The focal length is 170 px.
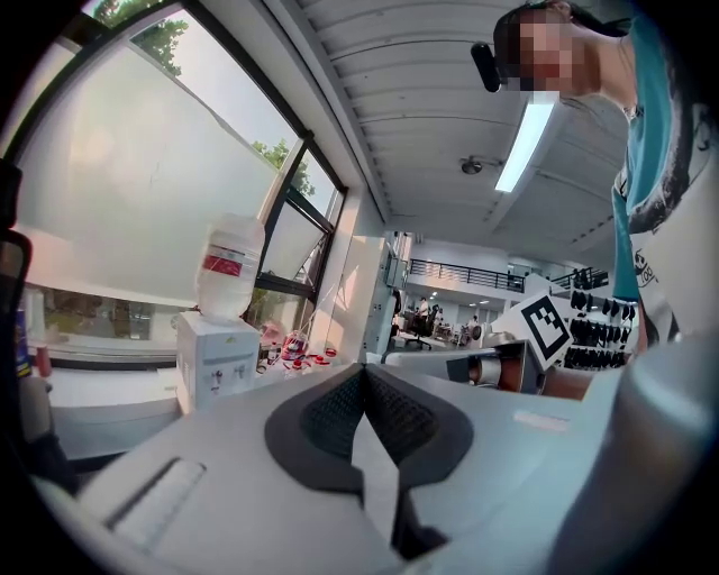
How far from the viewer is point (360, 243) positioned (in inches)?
76.21

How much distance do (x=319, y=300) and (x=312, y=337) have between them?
44.1 cm

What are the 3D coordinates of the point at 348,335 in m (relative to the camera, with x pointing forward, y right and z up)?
(1.785, -0.137, -0.545)

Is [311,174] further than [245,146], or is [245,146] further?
[311,174]

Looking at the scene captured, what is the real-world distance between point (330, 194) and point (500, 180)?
199.2cm

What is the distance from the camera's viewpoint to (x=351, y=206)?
2.09 m

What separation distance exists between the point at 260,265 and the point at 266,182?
686 millimetres

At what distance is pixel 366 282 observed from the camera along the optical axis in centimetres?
182.7

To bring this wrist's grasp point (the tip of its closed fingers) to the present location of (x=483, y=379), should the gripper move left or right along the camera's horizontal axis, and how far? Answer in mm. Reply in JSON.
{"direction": "right", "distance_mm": 95}

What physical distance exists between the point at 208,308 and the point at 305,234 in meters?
1.41

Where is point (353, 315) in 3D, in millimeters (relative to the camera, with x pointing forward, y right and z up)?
(1808, -88, -326)

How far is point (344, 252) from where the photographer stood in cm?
197.8

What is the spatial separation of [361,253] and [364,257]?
0.235 ft

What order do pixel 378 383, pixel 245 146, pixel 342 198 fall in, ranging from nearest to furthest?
1. pixel 378 383
2. pixel 245 146
3. pixel 342 198

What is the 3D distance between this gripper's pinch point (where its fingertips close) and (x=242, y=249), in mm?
698

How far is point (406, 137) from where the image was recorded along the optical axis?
145.3cm

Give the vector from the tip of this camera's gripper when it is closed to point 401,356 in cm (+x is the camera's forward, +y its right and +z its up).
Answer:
(3.1, 2.7, -1.0)

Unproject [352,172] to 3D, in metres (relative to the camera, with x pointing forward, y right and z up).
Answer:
(1.854, -0.114, 1.377)

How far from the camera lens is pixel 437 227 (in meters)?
3.04

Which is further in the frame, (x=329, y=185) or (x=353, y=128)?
(x=329, y=185)

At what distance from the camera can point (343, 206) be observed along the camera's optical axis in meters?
2.12

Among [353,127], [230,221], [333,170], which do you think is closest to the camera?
[230,221]

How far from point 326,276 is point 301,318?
23.01 inches

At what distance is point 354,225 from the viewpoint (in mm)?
2012

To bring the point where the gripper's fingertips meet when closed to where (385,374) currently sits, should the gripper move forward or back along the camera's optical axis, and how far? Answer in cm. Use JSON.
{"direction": "back", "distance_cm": 1.9}

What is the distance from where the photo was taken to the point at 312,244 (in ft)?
6.42

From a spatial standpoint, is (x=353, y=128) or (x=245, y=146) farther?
(x=353, y=128)
